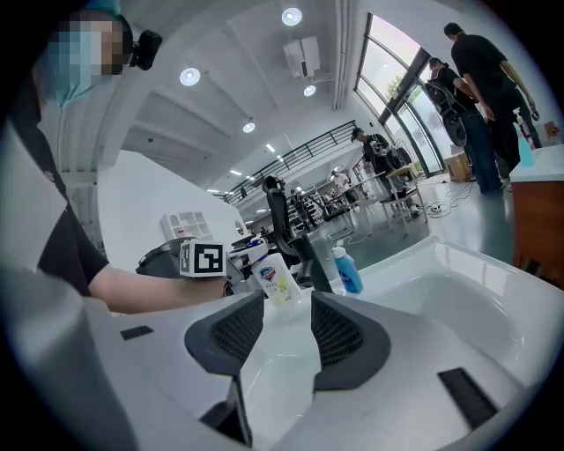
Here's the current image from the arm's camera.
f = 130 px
Q: Locate a bottle and estimate the distance from the camera (cm). (Use "n/a" if it's out of view.)
A: (273, 278), 32.5 cm
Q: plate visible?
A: No.
